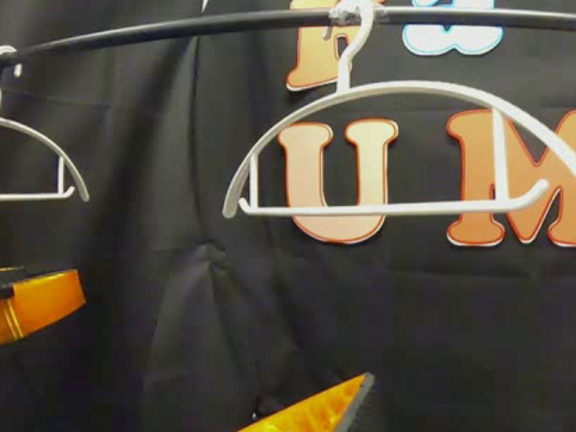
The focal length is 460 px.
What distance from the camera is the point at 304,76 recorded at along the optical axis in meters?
1.15

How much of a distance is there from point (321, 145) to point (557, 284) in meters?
0.68

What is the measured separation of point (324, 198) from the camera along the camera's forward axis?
111.9cm

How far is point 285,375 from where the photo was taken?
123.0cm

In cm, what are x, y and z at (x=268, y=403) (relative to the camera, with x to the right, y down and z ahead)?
(-10.9, 62.5, 126.1)

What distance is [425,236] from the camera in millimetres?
949

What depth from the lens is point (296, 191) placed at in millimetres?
1173

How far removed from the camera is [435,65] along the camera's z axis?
3.057 ft

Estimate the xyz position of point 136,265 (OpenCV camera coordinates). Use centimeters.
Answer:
(-41.5, 15.2, 115.3)

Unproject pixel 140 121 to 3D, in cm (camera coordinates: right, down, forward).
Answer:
(-42.8, -27.0, 118.9)

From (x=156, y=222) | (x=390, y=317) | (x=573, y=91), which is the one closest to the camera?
(x=573, y=91)

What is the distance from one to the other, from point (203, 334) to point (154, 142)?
59.7cm

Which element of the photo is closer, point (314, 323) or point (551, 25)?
point (551, 25)

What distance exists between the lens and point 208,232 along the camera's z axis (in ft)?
4.20

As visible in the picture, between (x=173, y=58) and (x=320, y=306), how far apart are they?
2.971 ft

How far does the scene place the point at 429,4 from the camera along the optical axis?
0.95 metres

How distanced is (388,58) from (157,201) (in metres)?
0.74

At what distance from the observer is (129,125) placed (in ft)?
3.81

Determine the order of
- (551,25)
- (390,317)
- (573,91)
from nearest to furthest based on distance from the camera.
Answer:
(551,25) < (573,91) < (390,317)

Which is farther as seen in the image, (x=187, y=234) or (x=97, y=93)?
(x=187, y=234)

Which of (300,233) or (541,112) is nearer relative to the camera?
(541,112)

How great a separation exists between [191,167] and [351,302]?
24.66 inches

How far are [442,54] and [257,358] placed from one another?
1.05m
